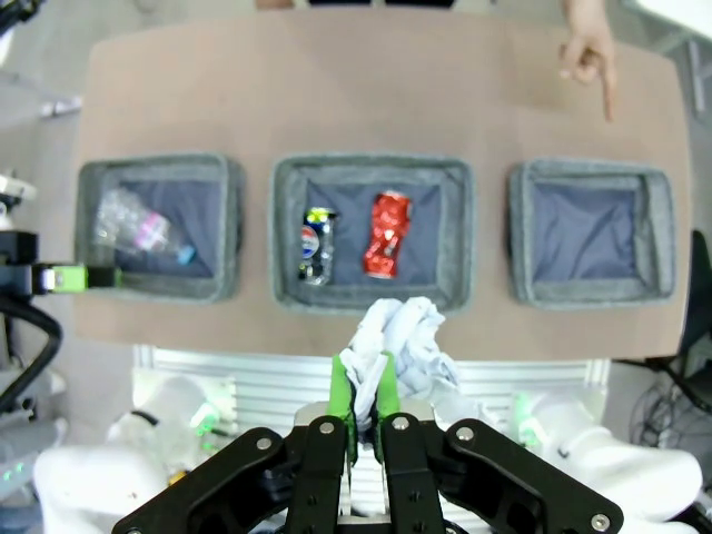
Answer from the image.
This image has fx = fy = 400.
When you look at this photo, can you tell me which of the two, point column 23, row 429 or point column 76, row 359, is positioned farther away from the camera that took it?
Answer: Point column 76, row 359.
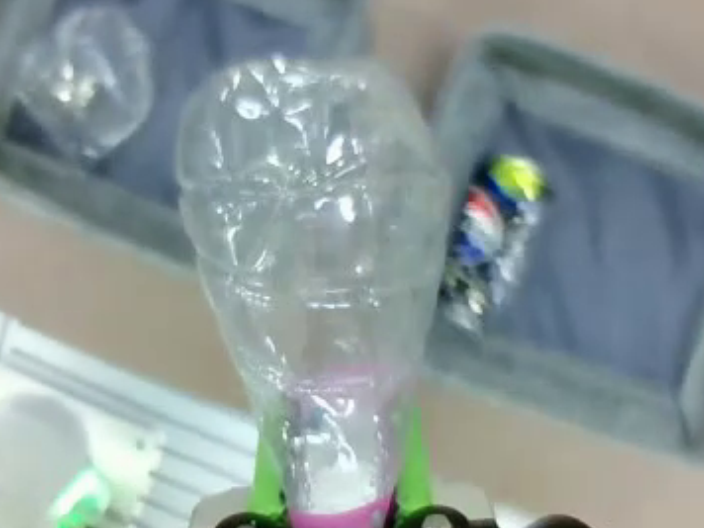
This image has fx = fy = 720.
When you look at this photo, can you tell me which of the two, point column 639, row 20 or point column 376, row 485, is positioned farther away from the camera that took it?
Answer: Point column 639, row 20.
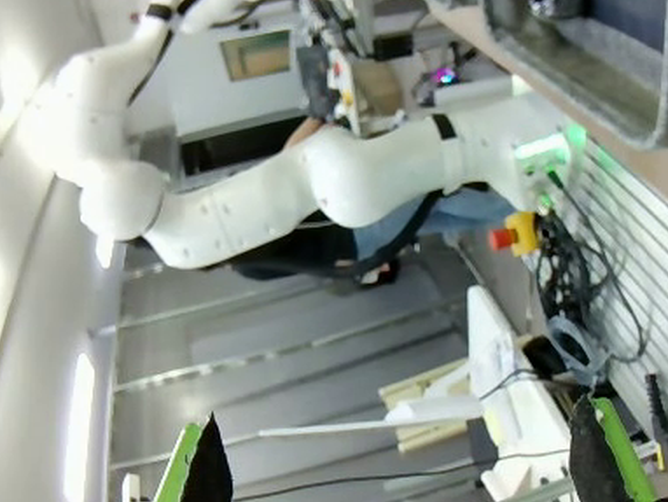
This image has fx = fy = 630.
When you look at this photo, can you tell me which of the two, point column 427, row 362 or point column 74, row 471, is positioned farther away from the camera that took it?
Answer: Point column 427, row 362.
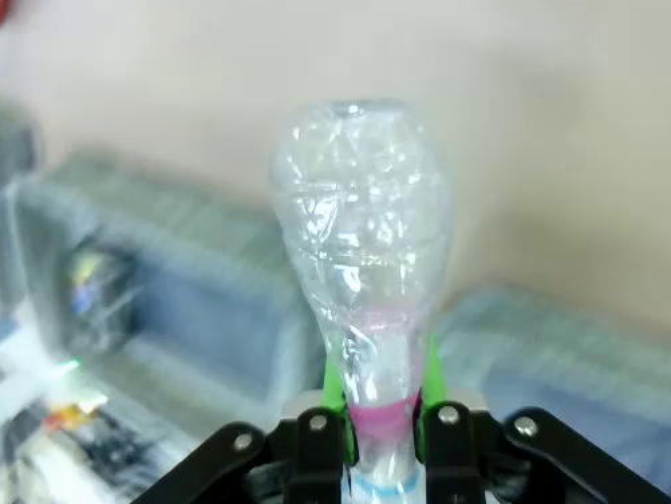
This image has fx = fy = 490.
When you look at this photo, can you tell me which of the two, point column 82, row 99 or point column 387, row 418, is positioned farther away from the camera that took it?
Answer: Point column 82, row 99.
